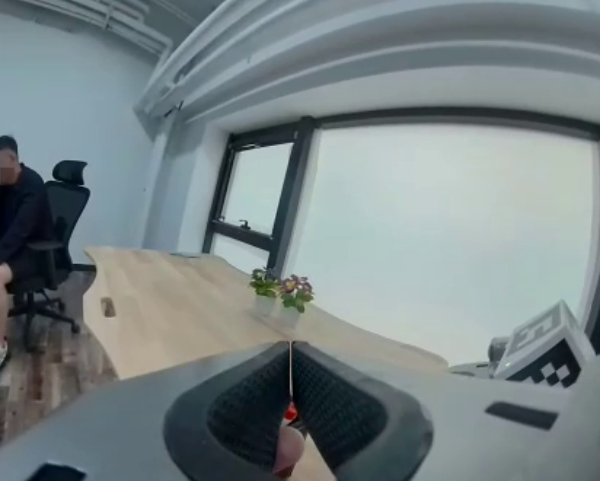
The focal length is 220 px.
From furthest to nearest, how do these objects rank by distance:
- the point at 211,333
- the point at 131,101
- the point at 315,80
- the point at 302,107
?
1. the point at 131,101
2. the point at 302,107
3. the point at 315,80
4. the point at 211,333

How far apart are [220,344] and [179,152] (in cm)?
216.5

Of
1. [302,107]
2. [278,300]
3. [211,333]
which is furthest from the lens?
[302,107]

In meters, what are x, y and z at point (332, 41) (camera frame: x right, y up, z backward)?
(0.184, 1.017, -0.892)

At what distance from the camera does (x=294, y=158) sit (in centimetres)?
137.1

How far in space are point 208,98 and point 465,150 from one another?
1948 millimetres

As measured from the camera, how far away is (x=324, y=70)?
99.5 centimetres

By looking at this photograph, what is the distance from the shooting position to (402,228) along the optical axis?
105.1 centimetres

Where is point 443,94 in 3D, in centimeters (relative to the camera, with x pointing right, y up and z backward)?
(66.6, 66.4, -80.2)

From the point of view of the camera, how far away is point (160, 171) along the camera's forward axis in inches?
79.08

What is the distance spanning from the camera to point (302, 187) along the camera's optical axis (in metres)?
1.40

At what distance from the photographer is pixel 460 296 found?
0.86 meters

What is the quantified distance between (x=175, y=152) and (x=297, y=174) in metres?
1.58

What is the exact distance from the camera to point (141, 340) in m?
0.37

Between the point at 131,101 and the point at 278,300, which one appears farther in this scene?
the point at 131,101

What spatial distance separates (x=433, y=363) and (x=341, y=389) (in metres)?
0.69

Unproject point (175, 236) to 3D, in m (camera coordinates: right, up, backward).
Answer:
(-1.089, 0.030, -1.751)

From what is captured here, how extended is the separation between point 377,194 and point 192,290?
0.99 metres

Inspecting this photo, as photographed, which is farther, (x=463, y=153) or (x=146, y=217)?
(x=146, y=217)

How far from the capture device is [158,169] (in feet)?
6.27

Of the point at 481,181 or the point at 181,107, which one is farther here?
the point at 181,107

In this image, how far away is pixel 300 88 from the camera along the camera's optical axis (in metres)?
1.07

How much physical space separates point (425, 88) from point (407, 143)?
30.4 cm
